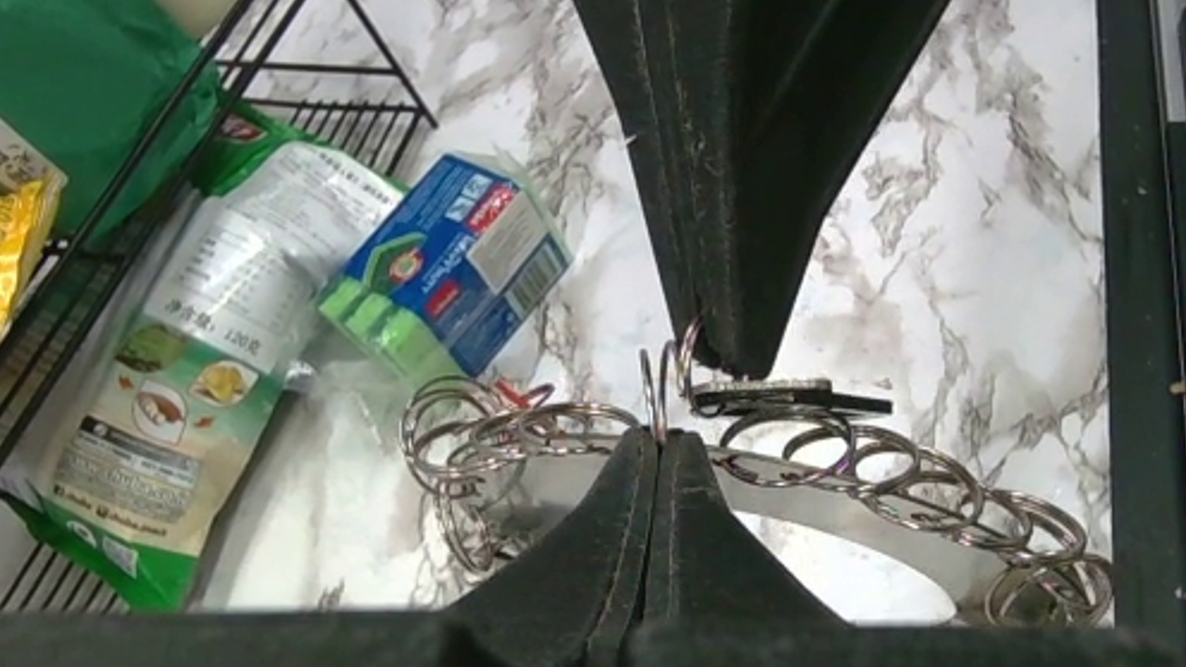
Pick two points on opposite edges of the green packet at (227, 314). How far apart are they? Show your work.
Real size ≈ 24.8 cm
Edges: (92, 568), (317, 146)
Size in the image = √((317 - 92)² + (568 - 146)²) = 478 px
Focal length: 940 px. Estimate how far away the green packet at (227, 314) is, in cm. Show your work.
Distance from the camera = focal length × real size / size in the image = 940 × 24.8 / 478 = 48.8 cm
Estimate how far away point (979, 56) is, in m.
0.587
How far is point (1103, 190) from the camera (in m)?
0.523
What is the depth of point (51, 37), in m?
0.391
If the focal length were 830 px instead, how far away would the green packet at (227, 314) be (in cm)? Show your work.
Distance from the camera = focal length × real size / size in the image = 830 × 24.8 / 478 = 43.1 cm
